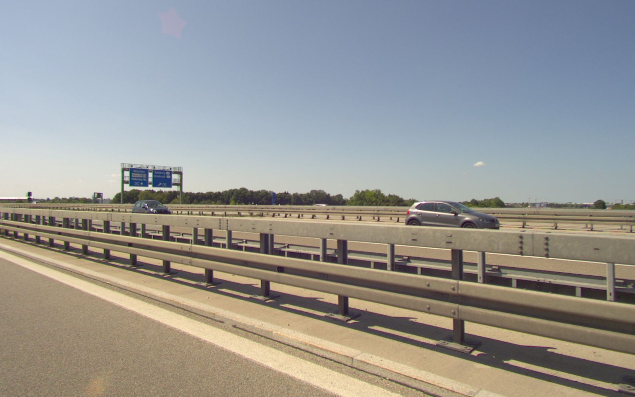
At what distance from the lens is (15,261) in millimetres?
9585

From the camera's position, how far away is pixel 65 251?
10721mm

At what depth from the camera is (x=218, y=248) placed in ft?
30.8

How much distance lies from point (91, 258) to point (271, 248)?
483 cm

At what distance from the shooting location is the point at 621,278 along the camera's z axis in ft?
15.7

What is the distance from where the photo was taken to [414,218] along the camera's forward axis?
1895 cm

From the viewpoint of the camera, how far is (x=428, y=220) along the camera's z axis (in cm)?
1885

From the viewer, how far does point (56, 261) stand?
924 cm

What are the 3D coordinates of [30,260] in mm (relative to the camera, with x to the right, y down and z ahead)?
(-7000, 1469, 9703)

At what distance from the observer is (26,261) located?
9471 millimetres

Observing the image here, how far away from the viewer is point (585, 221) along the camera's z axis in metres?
18.4

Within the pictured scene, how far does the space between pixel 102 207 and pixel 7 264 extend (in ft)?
178

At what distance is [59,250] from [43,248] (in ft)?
3.19

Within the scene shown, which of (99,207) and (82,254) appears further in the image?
(99,207)

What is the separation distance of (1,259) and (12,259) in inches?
14.5

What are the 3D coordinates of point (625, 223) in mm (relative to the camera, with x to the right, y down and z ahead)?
(12453, 954, 17526)

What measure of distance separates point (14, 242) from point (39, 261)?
5.95 meters

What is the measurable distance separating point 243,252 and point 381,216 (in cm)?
1211

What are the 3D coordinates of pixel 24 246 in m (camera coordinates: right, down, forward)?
(-9.15, 1.45, 12.39)
